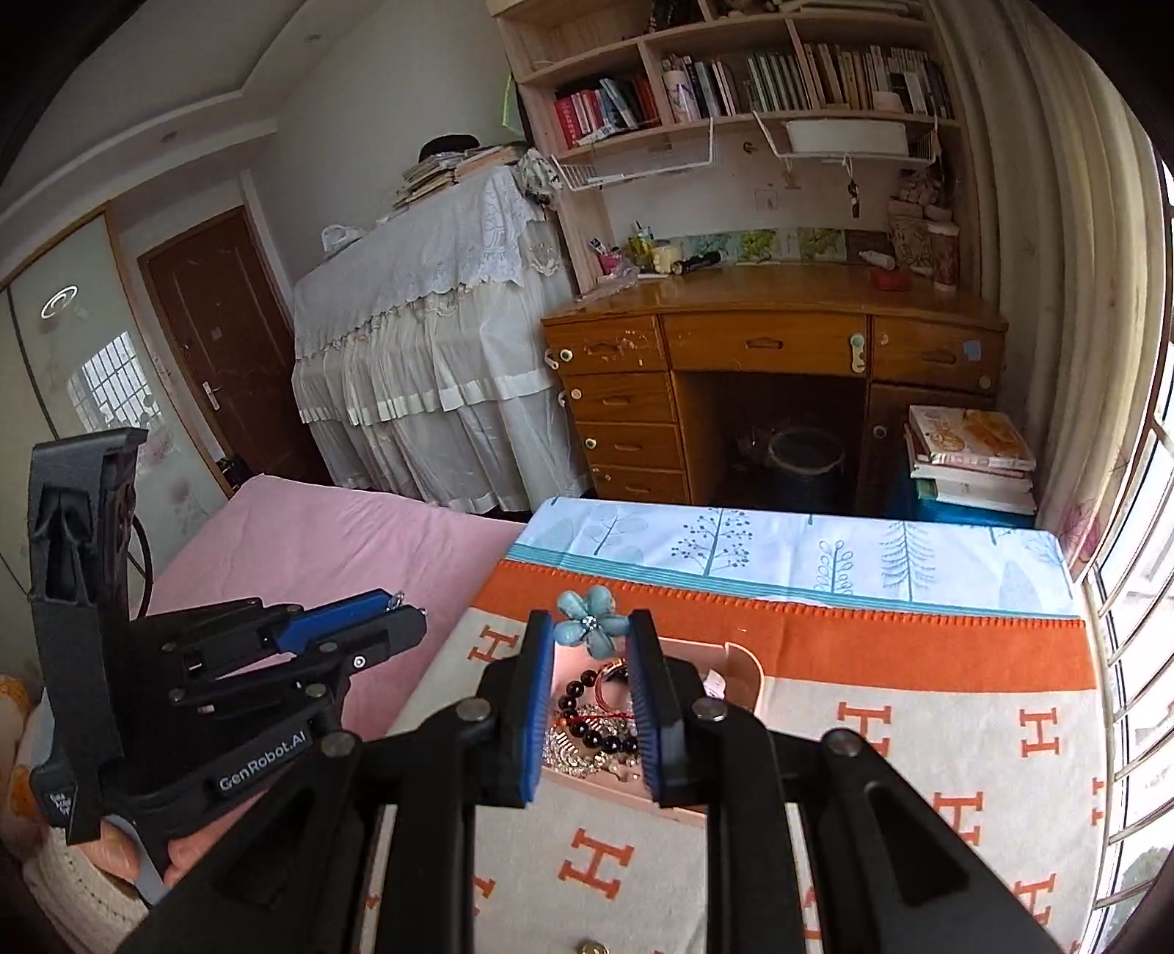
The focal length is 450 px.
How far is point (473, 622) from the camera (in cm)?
45.8
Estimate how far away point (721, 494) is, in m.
1.43
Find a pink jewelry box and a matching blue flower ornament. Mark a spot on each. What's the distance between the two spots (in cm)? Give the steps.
Pink jewelry box: pixel (739, 667), depth ≈ 31.6 cm
Matching blue flower ornament: pixel (593, 621), depth ≈ 12.0 cm
Difference across the image ≈ 14.8 cm
Depth difference = 31.6 - 12.0 = 19.6 cm
Straight-line distance = √(difference across the image² + depth difference²) = √(14.8² + 19.6²) = 24.6 cm
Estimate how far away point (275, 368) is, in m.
2.53
